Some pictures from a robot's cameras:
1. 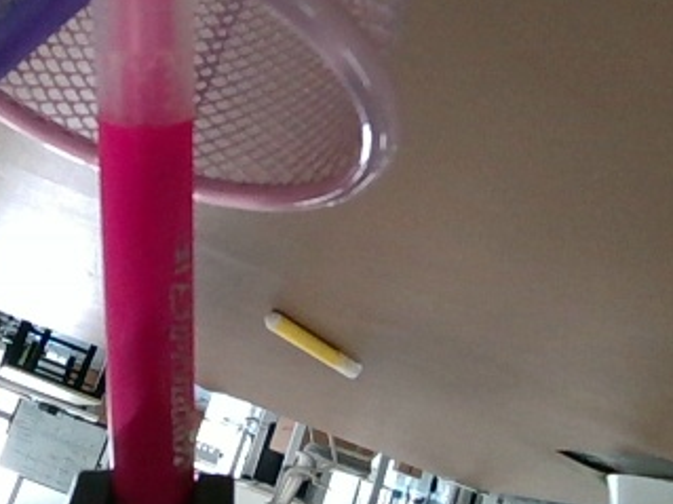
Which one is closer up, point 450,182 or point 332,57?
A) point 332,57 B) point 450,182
A)

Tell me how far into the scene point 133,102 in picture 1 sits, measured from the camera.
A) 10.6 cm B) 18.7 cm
A)

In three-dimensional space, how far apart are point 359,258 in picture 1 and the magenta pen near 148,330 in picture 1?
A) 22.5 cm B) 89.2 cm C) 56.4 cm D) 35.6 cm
D)

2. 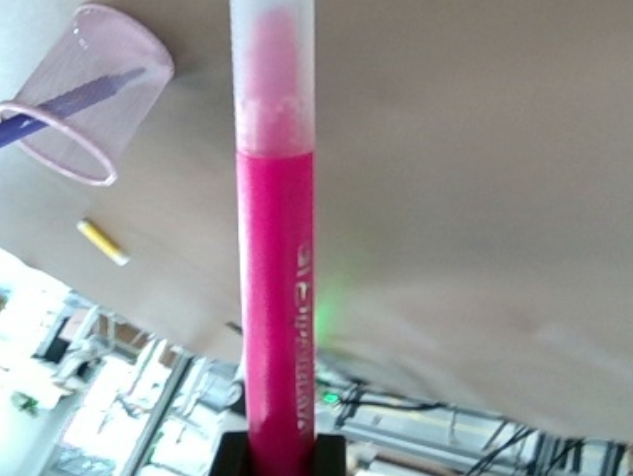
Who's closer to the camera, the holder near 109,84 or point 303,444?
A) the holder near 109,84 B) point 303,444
B)

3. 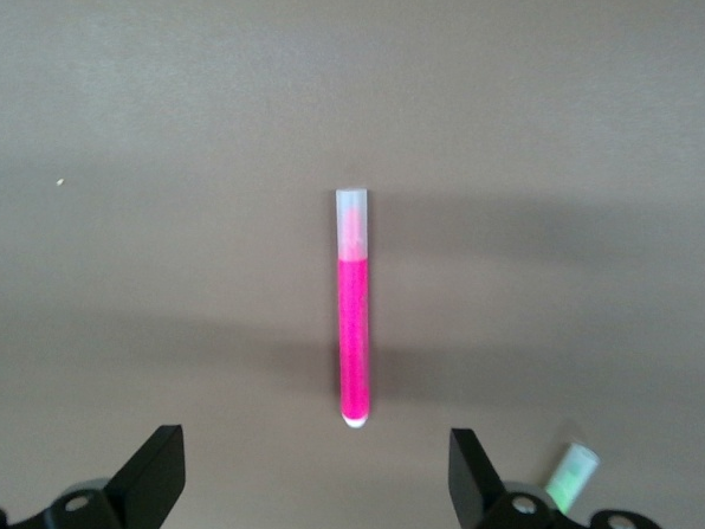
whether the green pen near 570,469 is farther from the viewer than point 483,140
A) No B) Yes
B)

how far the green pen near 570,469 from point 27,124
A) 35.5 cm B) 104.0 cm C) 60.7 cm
A)

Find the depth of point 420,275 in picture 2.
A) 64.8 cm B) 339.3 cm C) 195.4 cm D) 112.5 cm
A)

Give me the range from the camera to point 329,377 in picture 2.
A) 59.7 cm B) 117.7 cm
B)

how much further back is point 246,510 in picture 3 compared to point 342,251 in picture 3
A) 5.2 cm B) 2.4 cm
A)

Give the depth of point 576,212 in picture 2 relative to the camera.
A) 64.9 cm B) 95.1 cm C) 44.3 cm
C)

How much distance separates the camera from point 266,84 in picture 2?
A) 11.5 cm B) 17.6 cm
A)

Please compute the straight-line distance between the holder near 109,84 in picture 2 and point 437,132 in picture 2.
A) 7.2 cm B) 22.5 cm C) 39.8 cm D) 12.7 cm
B)

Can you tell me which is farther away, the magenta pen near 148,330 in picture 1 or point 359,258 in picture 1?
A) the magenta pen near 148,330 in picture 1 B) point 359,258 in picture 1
B)

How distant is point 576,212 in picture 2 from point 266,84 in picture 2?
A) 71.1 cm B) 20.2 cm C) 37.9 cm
C)

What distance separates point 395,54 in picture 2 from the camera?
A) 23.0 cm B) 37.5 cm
B)

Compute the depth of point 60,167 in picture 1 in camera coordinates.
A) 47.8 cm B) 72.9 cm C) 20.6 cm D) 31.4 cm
A)

